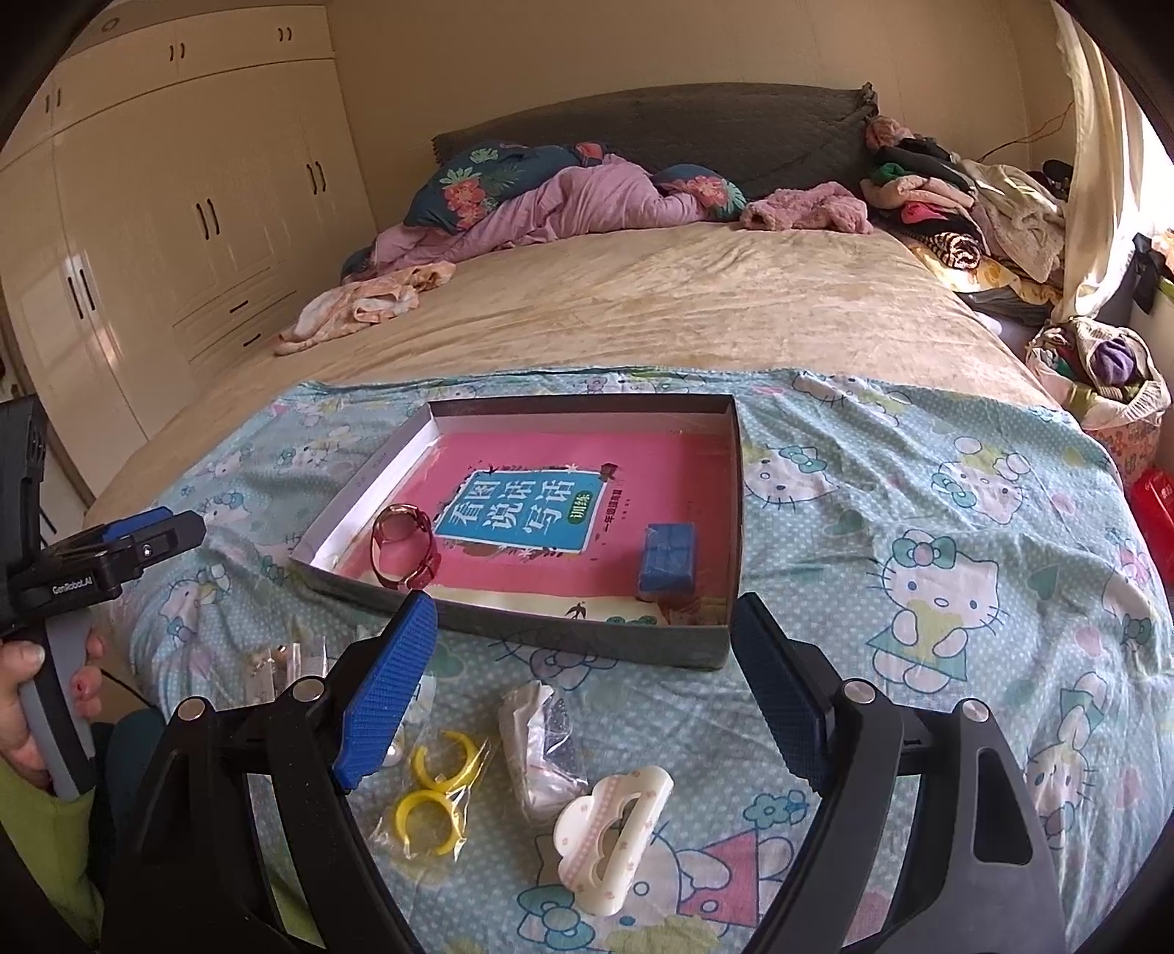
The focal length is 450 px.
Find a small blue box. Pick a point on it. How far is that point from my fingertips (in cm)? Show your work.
Where the fingertips would meet: pixel (586, 606), depth ≈ 12.9 cm
Small blue box: pixel (670, 544), depth ≈ 25.4 cm
Forward = object depth - fingertip depth = 25.4 - 12.9 = 12.5 cm
Right of the fingertips ≈ 4.9 cm
Down from the fingertips ≈ 0.0 cm
Distance = √(forward² + right² + down²) = √(12.5² + 4.9² + 0.0²) = 13.4 cm
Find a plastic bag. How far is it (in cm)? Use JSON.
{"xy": [540, 750], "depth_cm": 18.4}
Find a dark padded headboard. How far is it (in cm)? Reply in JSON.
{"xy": [768, 137], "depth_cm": 134.4}
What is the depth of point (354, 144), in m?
2.034
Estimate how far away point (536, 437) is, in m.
0.417
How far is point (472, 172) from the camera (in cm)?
121.0
